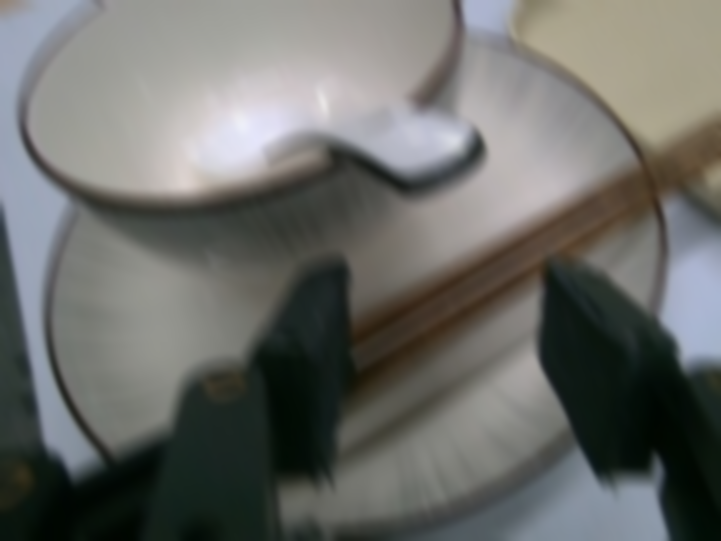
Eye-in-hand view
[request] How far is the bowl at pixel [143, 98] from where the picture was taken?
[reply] about 15.6 cm
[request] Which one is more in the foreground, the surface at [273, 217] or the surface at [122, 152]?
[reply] the surface at [273, 217]
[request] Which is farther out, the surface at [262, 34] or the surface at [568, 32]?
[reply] the surface at [568, 32]
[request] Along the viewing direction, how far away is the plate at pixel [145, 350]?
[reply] about 15.6 cm
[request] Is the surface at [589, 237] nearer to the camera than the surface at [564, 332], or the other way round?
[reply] the surface at [564, 332]
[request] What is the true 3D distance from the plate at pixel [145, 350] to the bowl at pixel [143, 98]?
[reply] about 7.8 cm
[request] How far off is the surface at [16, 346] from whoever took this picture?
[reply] about 89.9 cm
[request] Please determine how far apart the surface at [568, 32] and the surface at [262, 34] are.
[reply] about 14.0 cm
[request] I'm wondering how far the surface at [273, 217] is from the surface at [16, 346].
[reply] about 99.5 cm
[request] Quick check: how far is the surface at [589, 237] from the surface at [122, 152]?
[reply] about 13.3 cm
